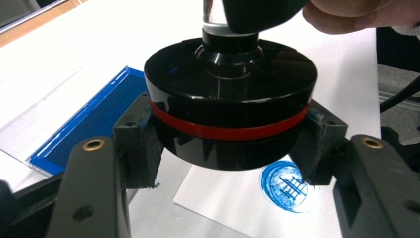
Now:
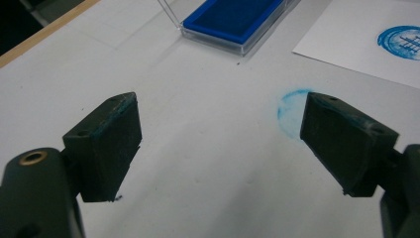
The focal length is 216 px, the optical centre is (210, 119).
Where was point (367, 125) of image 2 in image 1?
on the gripper
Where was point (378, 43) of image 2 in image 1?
[261, 186]
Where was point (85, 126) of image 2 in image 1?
on the gripper
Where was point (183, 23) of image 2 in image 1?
[30, 159]
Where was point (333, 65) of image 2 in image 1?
[217, 225]
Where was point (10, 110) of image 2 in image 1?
out of view
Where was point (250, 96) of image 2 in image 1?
out of view
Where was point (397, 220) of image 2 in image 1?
on the gripper
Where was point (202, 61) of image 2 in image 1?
hidden
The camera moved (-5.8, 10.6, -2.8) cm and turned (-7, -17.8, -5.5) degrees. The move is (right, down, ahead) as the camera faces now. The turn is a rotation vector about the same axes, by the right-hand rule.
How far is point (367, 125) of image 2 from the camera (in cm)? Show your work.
In image 1: it moves with the camera, so can't triangulate
Depth ≈ 6.7 cm
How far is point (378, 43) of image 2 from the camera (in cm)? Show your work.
In image 1: (261, 186)
Lens distortion: small
Corrected for the turn = (261, 186) rotated by (7, 17.8, 5.5) degrees = (330, 173)
Shift in y = 173 − 43 = 130 px
Pixels from centre = 173 − 119 = 54 px
Depth = (focal length × move down − pixels from centre × move ahead) ÷ shift = (216 × 10.6 − 54 × (-2.8)) ÷ 130 = (2289.6 − (-151.2)) ÷ 130 = 2440.8 ÷ 130 = 18.8 cm
